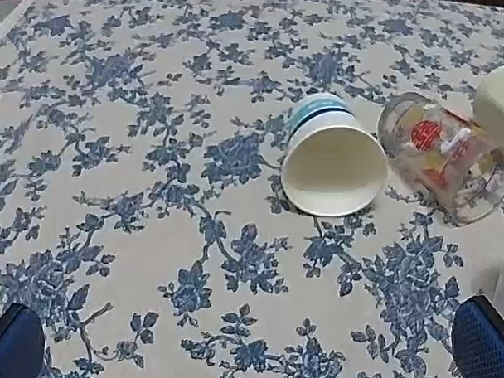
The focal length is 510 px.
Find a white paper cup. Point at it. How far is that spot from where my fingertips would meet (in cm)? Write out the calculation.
Where the fingertips would meet: pixel (248, 294), depth ≈ 13.1 cm
White paper cup: pixel (335, 164), depth ≈ 34.2 cm
Ahead = object depth - fingertip depth = 34.2 - 13.1 = 21.1 cm
Right of the fingertips ≈ 5.8 cm
Down from the fingertips ≈ -3.3 cm
Total distance = √(ahead² + right² + down²) = √(21.1² + 5.8² + (-3.3)²) = 22.1 cm
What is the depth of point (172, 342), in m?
0.266
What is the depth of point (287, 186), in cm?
34.6
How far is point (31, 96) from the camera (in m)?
0.481
